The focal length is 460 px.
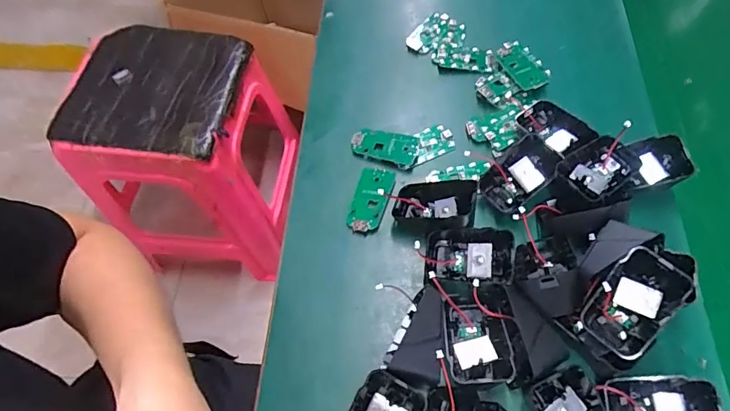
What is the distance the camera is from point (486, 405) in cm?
31.7

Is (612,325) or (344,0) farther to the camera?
(344,0)

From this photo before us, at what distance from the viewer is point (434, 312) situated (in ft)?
1.077

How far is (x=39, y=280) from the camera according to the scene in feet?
0.946

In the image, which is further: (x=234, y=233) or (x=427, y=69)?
(x=234, y=233)

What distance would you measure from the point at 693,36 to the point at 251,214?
1630mm

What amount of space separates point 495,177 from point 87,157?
2.350 feet

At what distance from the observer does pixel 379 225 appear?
40.0cm

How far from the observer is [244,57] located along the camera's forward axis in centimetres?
87.3

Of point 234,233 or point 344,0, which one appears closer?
point 344,0

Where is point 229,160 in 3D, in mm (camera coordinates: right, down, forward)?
(-239, -81, 842)

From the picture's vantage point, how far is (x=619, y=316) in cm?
30.6

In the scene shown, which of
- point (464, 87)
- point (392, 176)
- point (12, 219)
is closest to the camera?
point (12, 219)

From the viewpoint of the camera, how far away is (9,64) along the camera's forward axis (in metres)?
1.624

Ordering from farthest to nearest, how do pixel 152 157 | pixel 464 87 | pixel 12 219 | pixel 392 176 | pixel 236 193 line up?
pixel 236 193 → pixel 152 157 → pixel 464 87 → pixel 392 176 → pixel 12 219

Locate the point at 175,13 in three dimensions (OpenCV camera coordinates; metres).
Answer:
(-0.424, -0.434, 1.070)

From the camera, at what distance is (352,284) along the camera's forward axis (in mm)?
386

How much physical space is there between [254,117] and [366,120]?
87.8 cm

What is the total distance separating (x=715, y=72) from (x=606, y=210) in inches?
61.37

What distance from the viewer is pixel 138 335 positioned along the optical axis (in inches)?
9.46

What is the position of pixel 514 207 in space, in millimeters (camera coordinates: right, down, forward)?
(129, 1, 388)

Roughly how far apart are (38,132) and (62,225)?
5.527 ft

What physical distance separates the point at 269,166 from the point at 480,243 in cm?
122.7
